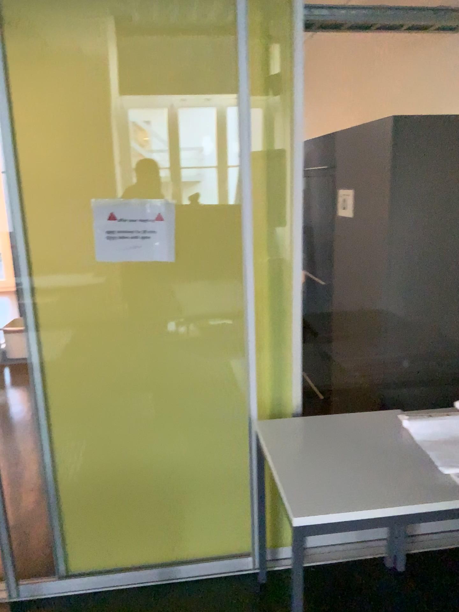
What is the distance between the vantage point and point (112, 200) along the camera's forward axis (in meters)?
1.85

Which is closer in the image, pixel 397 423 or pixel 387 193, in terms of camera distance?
pixel 397 423

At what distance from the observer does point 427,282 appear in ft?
7.45

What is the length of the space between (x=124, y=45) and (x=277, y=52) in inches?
21.0

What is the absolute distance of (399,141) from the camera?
2.12 metres

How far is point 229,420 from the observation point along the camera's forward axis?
83.3 inches

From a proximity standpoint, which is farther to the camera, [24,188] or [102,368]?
[102,368]

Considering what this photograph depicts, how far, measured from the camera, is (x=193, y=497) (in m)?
2.17

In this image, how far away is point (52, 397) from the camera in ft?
6.53

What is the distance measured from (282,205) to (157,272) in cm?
54

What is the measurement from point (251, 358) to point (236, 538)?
850 millimetres

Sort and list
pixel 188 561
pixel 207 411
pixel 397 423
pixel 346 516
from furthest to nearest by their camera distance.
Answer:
pixel 188 561 → pixel 207 411 → pixel 397 423 → pixel 346 516

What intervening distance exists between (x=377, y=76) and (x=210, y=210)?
2330 millimetres

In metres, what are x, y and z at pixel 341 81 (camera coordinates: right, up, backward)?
(0.94, 1.80, -4.22)

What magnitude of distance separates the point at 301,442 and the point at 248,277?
0.63m

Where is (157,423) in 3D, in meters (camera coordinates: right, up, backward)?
(-0.29, -0.50, -2.07)

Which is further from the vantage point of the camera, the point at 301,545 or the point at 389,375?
the point at 389,375

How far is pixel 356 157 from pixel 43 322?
1.62 metres

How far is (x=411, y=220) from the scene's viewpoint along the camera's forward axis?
2189 millimetres

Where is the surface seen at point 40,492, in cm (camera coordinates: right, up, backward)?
(-98, -101, -268)

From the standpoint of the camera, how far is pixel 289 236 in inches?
77.6

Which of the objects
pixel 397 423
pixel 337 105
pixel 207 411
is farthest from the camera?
pixel 337 105

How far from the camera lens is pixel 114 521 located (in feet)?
7.05
